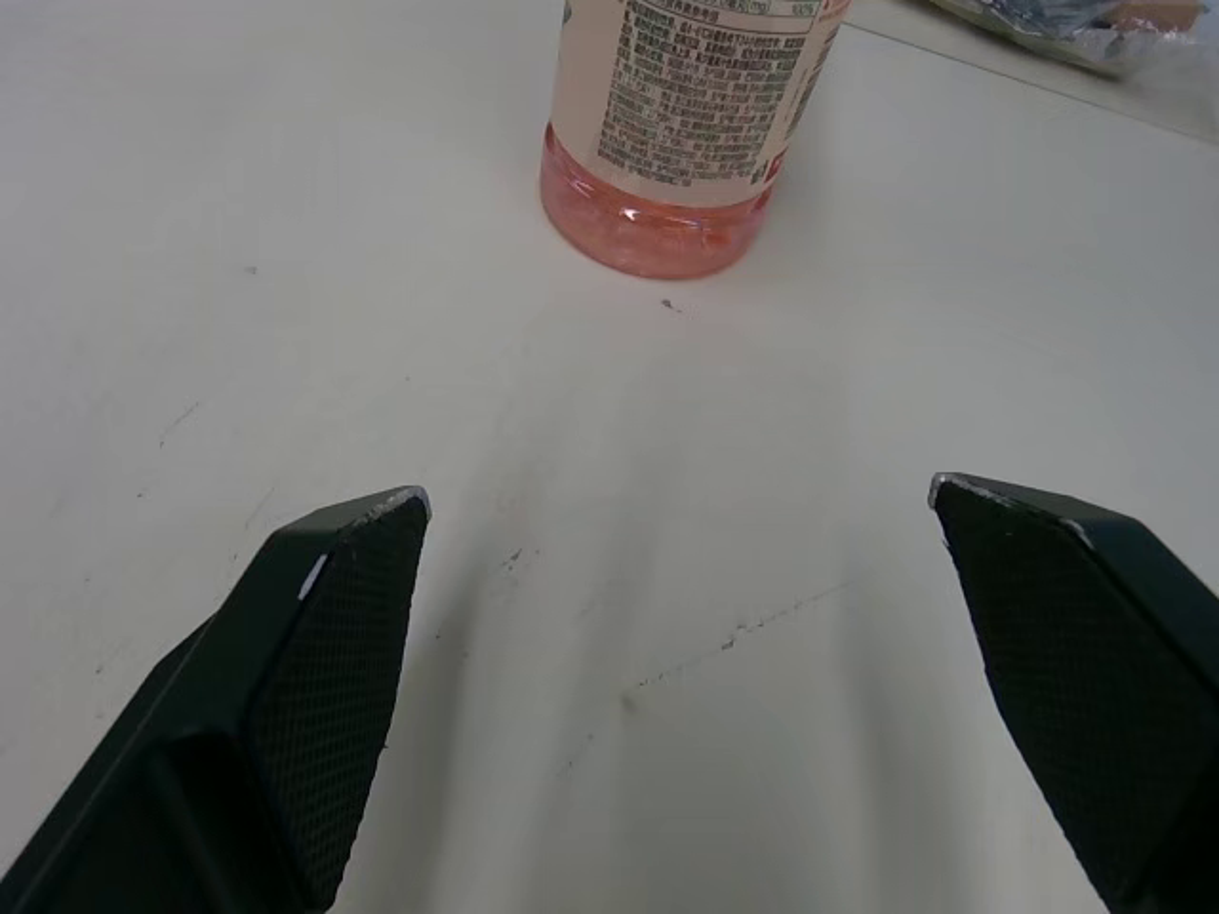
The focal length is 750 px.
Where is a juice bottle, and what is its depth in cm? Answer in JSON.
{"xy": [679, 94], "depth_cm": 15.4}
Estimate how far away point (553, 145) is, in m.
0.177
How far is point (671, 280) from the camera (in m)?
0.193
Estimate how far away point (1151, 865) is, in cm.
6.4
